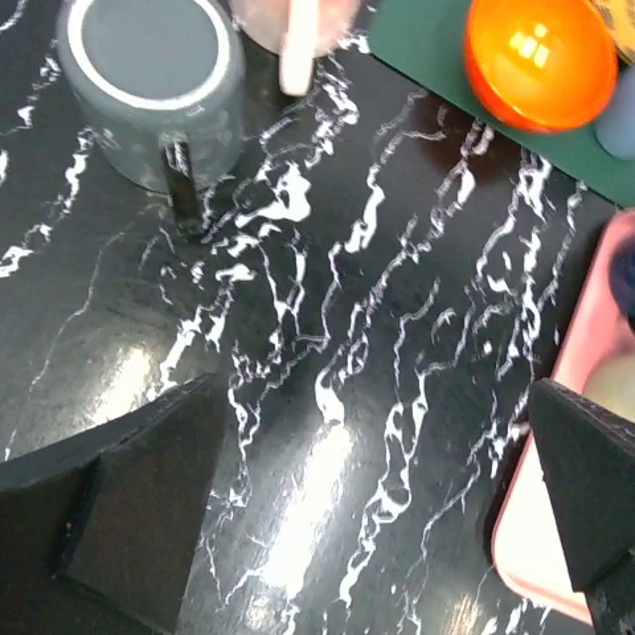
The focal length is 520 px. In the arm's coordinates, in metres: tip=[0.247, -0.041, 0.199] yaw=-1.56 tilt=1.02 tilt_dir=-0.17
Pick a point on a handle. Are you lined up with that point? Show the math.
Handle: pixel (302, 29)
Going straight down, the gripper lands at: (300, 389)
Offset right in the picture ≈ -0.014 m
Offset up in the picture ≈ 0.206 m
Picture right, in the arm's axes = (cos(yaw), sin(yaw)) = (cos(-1.56), sin(-1.56)) = (0.011, -1.000)
Picture up, in the arm's axes = (-sin(yaw), cos(yaw)) = (1.000, 0.011)
Move = offset right × picture right + offset up × picture up = -0.014 × (0.011, -1.000) + 0.206 × (1.000, 0.011) = (0.206, 0.016) m
Target = tip + move = (0.247, -0.041) + (0.206, 0.016) = (0.453, -0.025) m
Length of the move = √(0.206² + 0.016²) = 0.207 m
Lined up (within 0.02 m)? 0.207 ≥ 0.02, so no
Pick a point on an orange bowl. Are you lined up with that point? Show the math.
Orange bowl: pixel (540, 60)
Going straight down, the gripper lands at: (300, 389)
Offset right in the picture ≈ 0.160 m
Offset up in the picture ≈ 0.240 m
Picture right, in the arm's axes = (cos(yaw), sin(yaw)) = (cos(-1.56), sin(-1.56)) = (0.011, -1.000)
Picture up, in the arm's axes = (-sin(yaw), cos(yaw)) = (1.000, 0.011)
Move = offset right × picture right + offset up × picture up = 0.160 × (0.011, -1.000) + 0.240 × (1.000, 0.011) = (0.242, -0.157) m
Target = tip + move = (0.247, -0.041) + (0.242, -0.157) = (0.489, -0.198) m
Length of the move = √(0.242² + (-0.157)²) = 0.288 m
Lined up (within 0.02 m)? 0.288 ≥ 0.02, so no
